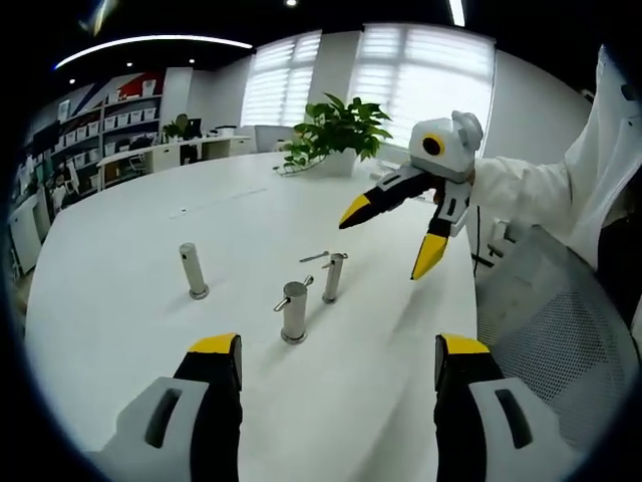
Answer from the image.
Operator: Let me know the depth of point (172,351). A rough figure will do.
Robot: Maybe 142 millimeters.
Operator: how far is it point (388,160) to point (172,351)
A rough figure will do.
Robot: Roughly 2505 millimeters in a straight line.
Operator: how far point (247,73) from point (248,318)
A rough figure will do.
Robot: I'd say 4748 millimeters.
Operator: Checking: how far is point (476,101) from my camera right now? A rough figure will do.
Robot: Estimated at 1524 millimeters.
